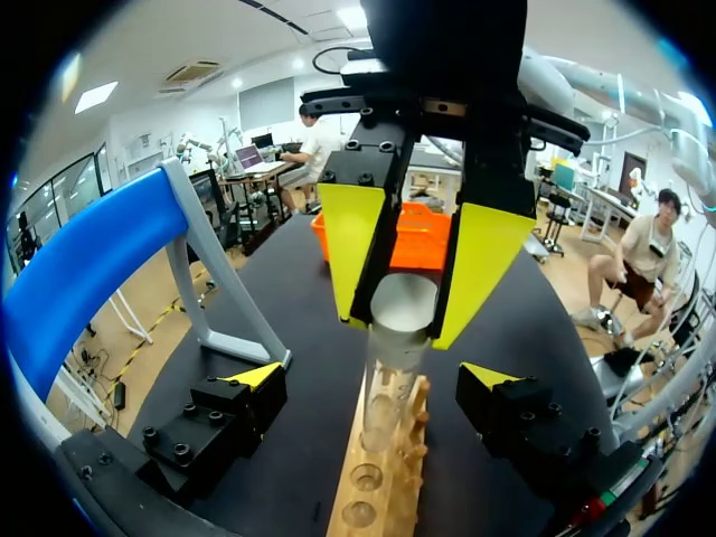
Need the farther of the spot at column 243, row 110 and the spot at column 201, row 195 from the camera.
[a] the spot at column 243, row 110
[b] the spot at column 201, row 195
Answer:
a
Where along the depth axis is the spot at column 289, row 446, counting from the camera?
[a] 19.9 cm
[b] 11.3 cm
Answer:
a
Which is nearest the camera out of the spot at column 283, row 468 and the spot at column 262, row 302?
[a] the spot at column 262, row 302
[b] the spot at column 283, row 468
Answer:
b
